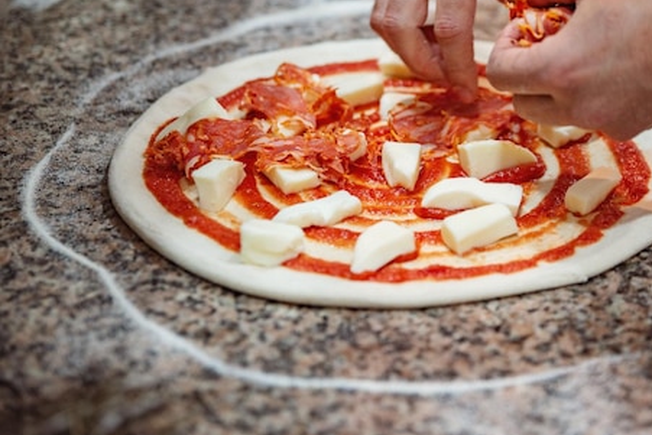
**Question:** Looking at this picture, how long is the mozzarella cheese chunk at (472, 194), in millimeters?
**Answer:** 51

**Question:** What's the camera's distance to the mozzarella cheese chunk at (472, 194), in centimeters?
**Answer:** 78.9

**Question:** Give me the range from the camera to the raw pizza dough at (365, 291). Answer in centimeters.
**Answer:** 73.2

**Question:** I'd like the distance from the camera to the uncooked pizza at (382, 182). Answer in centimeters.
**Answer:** 82.2

